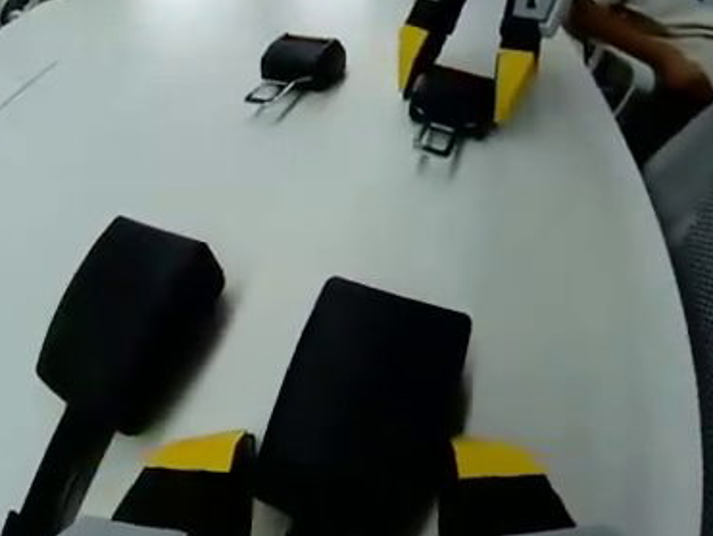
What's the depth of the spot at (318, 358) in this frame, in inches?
around 4.5 inches
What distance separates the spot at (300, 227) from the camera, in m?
around 0.184 meters
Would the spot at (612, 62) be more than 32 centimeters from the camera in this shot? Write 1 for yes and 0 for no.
1
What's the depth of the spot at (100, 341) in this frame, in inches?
around 4.5 inches
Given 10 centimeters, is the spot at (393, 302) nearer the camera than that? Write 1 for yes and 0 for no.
0
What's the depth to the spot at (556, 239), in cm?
around 18.6 centimeters
